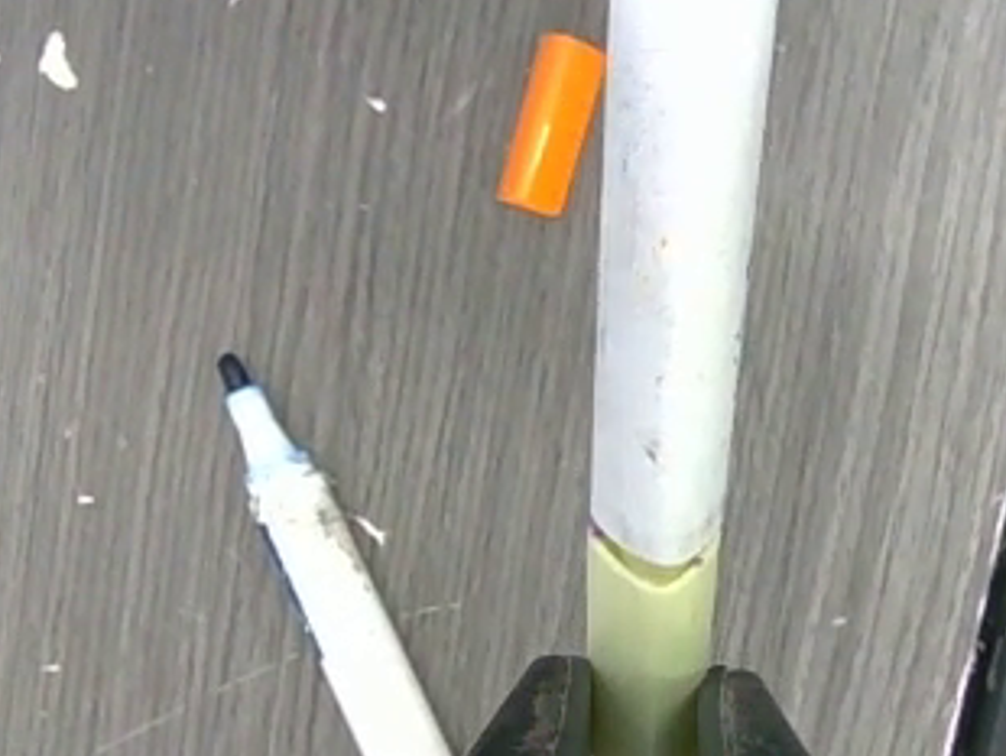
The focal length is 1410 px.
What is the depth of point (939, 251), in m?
0.249
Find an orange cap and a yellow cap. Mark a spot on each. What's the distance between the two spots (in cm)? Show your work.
Orange cap: pixel (569, 66), depth: about 24.3 cm
Yellow cap: pixel (647, 601), depth: about 13.3 cm
Gap across the image: about 8.8 cm
Depth gap = 24.3 - 13.3 = 11.0 cm
Straight-line distance = sqrt(gap across the image^2 + depth gap^2) = sqrt(8.8^2 + 11.0^2) = 14.1 cm
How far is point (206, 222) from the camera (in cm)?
26.3
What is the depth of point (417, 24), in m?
0.255
